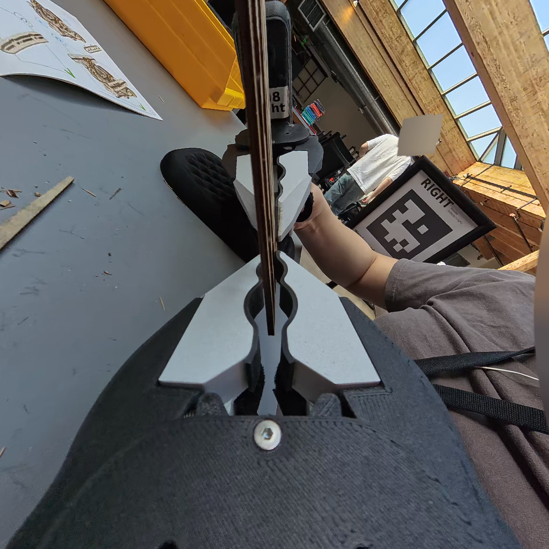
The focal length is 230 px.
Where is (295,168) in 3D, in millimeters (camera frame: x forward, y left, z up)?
(187, -17, 86)

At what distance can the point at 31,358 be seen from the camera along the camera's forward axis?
0.091 meters

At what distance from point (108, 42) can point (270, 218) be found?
1.243 ft

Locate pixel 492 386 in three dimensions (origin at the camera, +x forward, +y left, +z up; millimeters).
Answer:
(207, -196, -100)

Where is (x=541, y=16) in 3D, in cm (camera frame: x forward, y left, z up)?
(331.1, -384.5, 371.3)

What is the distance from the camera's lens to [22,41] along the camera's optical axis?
0.168 m

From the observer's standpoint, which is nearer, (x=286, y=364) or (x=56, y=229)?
(x=286, y=364)

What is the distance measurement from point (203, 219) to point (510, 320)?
34.0 centimetres

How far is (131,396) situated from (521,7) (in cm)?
506.4

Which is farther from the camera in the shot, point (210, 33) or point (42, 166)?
point (210, 33)

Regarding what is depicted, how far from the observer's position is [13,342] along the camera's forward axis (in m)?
0.090

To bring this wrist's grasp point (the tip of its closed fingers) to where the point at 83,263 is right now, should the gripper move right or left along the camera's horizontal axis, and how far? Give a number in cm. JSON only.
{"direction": "left", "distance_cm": 10.3}

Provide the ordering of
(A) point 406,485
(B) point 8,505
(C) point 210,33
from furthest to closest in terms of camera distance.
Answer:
(C) point 210,33, (B) point 8,505, (A) point 406,485

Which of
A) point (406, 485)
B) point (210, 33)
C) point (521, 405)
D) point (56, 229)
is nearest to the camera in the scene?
point (406, 485)

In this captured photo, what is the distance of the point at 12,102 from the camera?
146 millimetres

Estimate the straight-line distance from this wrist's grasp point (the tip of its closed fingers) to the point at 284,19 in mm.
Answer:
175

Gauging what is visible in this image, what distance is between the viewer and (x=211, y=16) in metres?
0.486

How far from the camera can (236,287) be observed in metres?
0.101

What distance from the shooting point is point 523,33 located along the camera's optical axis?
2.796 m

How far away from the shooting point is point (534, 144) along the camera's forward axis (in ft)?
10.807

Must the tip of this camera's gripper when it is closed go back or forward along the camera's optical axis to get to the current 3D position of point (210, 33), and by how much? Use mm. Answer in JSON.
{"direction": "forward", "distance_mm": 197}

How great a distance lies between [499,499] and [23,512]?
25.6cm

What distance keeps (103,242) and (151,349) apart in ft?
0.334

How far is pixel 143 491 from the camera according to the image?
1.68 inches

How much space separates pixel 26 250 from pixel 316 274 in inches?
20.59

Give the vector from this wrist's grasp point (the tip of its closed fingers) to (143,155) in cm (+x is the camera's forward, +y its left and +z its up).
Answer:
(6.4, 12.2, 9.8)

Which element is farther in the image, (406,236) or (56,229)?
(406,236)
